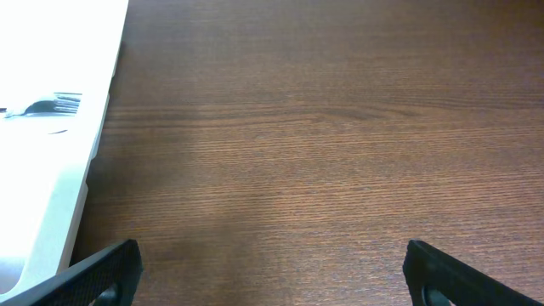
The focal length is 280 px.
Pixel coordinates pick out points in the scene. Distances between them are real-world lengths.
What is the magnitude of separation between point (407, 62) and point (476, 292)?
1.010 feet

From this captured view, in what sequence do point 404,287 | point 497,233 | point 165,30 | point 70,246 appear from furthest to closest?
1. point 165,30
2. point 497,233
3. point 404,287
4. point 70,246

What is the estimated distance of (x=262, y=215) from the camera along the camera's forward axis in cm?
20.7

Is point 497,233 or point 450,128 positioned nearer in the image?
point 497,233

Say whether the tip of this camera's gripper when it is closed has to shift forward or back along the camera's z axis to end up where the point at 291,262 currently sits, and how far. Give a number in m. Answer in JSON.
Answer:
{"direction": "forward", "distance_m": 0.094}

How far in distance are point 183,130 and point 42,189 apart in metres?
0.113

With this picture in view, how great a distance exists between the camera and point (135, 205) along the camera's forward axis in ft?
0.685

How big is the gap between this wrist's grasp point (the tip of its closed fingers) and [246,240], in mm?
106

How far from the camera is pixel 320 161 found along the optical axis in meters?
0.236

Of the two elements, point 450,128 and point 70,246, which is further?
point 450,128

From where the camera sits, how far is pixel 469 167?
236mm

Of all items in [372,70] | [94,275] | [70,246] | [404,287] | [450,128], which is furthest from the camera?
[372,70]

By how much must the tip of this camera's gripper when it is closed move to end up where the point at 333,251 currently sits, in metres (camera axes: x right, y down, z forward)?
(0.045, 0.035, 0.099)

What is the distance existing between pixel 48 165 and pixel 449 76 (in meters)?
0.399

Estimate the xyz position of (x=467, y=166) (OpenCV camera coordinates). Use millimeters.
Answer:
(171, 12, 237)

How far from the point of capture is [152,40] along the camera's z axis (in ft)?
1.072

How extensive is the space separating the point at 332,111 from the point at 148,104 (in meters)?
0.179

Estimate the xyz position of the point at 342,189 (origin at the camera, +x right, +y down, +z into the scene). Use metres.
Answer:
(0.059, 0.030, 0.221)

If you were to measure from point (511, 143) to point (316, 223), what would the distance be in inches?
8.03

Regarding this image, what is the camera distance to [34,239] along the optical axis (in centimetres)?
14.1

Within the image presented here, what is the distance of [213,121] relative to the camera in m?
0.257

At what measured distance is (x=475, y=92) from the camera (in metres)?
0.290

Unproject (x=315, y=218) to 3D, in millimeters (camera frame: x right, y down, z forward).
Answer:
(35, 50, 207)

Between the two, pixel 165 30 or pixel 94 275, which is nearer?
pixel 94 275

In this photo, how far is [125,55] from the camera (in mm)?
310

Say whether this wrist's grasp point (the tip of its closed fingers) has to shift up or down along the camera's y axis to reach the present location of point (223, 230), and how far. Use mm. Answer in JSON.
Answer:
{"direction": "down", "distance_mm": 22}

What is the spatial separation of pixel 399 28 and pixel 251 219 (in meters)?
0.317
